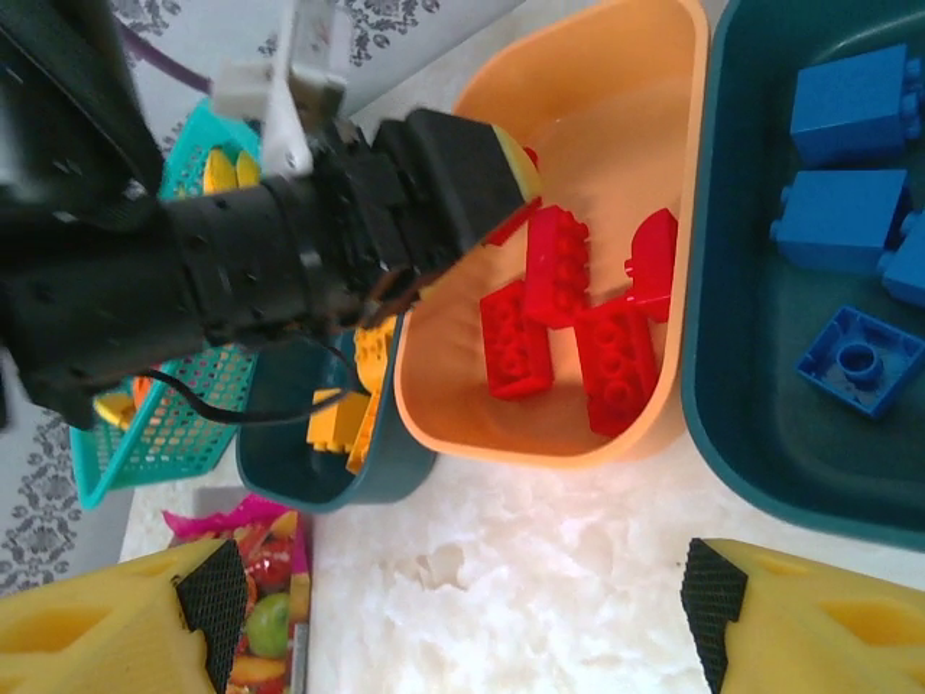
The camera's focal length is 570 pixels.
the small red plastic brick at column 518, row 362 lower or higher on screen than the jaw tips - Higher.
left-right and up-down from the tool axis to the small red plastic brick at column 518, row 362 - Right by 3 cm, then down by 7 cm.
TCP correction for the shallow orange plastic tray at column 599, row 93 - Right by 8 cm, then up by 7 cm.
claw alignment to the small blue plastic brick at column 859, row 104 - Right by 16 cm, then up by 6 cm.
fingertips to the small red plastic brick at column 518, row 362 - 23 cm.
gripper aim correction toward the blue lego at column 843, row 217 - Right by 15 cm, then up by 2 cm.
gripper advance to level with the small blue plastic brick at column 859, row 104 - 18 cm.
